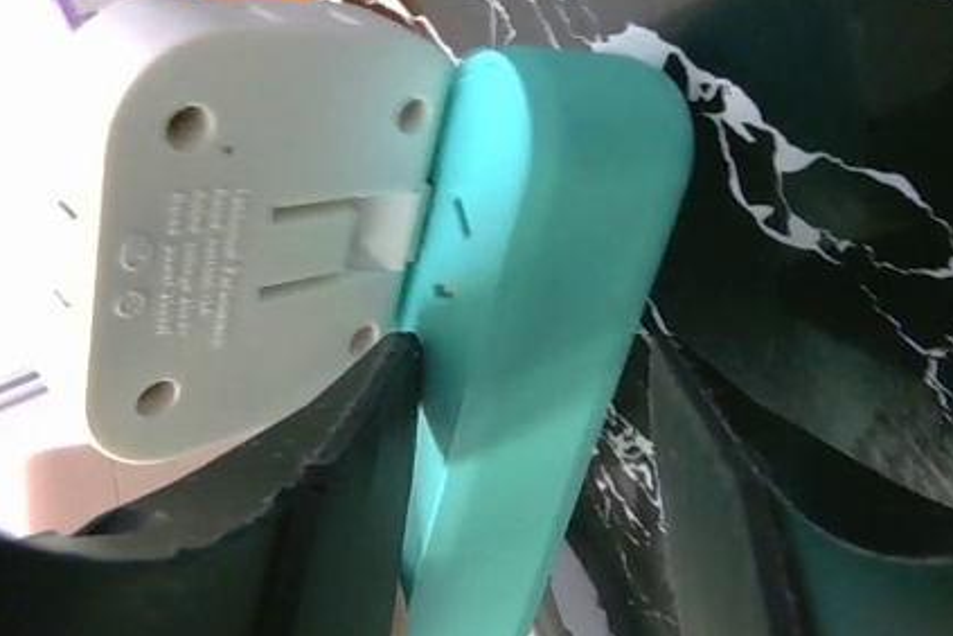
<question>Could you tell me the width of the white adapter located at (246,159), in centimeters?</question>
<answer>approximately 5.3 centimeters</answer>
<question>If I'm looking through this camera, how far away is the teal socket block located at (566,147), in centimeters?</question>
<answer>approximately 12.1 centimeters</answer>
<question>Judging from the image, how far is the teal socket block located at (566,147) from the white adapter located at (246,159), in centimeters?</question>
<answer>approximately 4.3 centimeters</answer>
